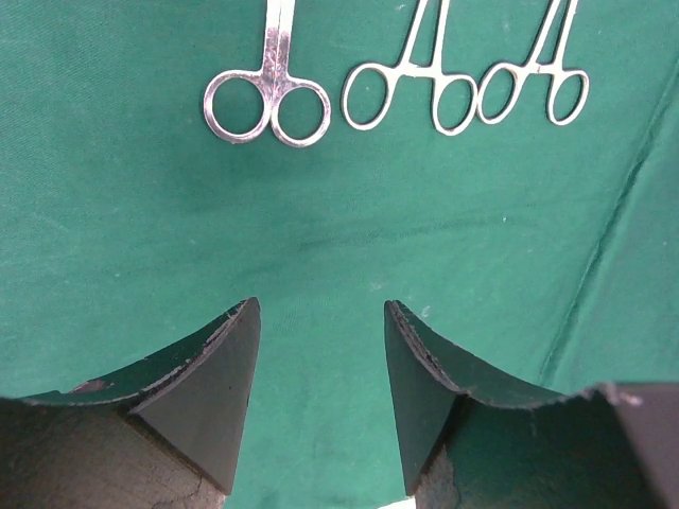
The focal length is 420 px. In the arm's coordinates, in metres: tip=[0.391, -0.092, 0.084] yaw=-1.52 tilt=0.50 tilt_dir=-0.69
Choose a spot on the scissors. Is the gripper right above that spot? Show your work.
Scissors: pixel (272, 80)
Where the gripper would land: (282, 229)
Offset right in the picture: about -0.001 m
Offset up in the picture: about 0.068 m
Picture right, in the arm's axes = (cos(yaw), sin(yaw)) = (cos(-1.52), sin(-1.52)) = (0.051, -0.999)
Picture up, in the arm's axes = (-sin(yaw), cos(yaw)) = (0.999, 0.051)
Move = offset right * picture right + offset up * picture up = -0.001 * (0.051, -0.999) + 0.068 * (0.999, 0.051) = (0.068, 0.004) m
Goal = tip + move = (0.391, -0.092) + (0.068, 0.004) = (0.459, -0.088) m
Distance to move = sqrt(0.068^2 + 0.004^2) = 0.068 m
Lined up (within 0.02 m)? 0.068 >= 0.02, so no
